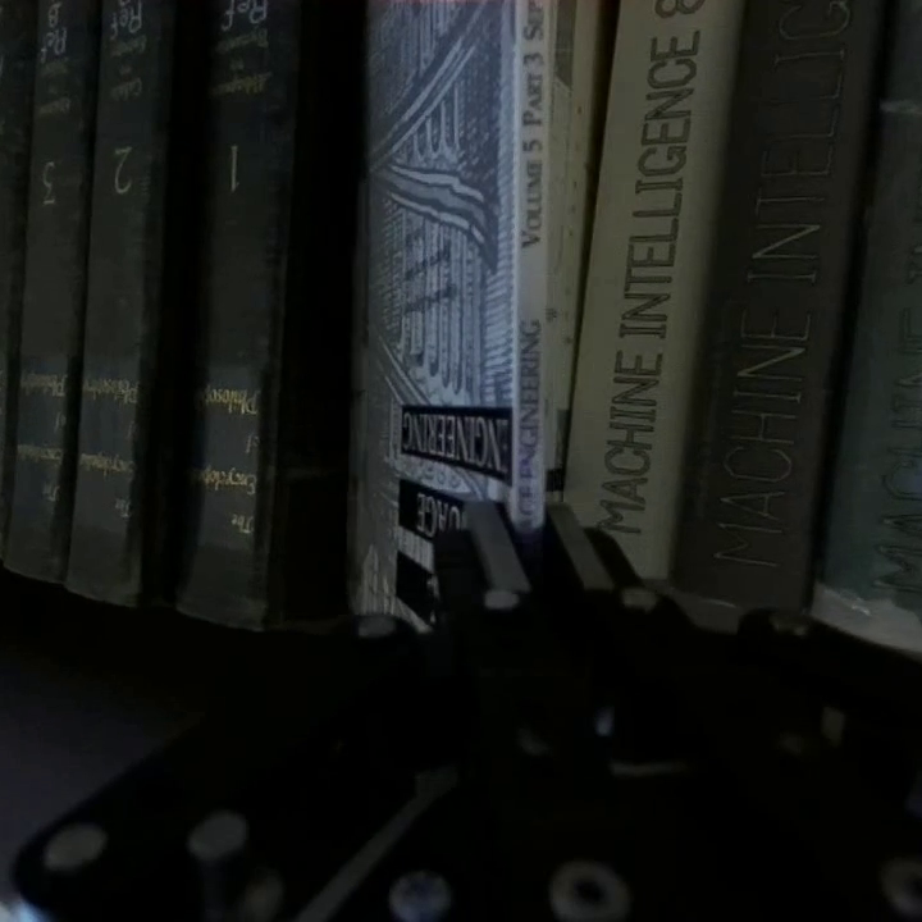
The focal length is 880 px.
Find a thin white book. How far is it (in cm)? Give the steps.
Location: (656, 286)
Opposite edges: (587, 276), (706, 290)
Span in pixels = √((706 − 587)² + (290 − 276)²) = 120 px
Physical span ≈ 4.0 cm
Depth = focal length × physical span ÷ span in pixels = 880 × 4.0 ÷ 120 = 29.3 cm
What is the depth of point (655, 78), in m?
0.29
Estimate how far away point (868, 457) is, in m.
0.24
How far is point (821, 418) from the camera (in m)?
0.25
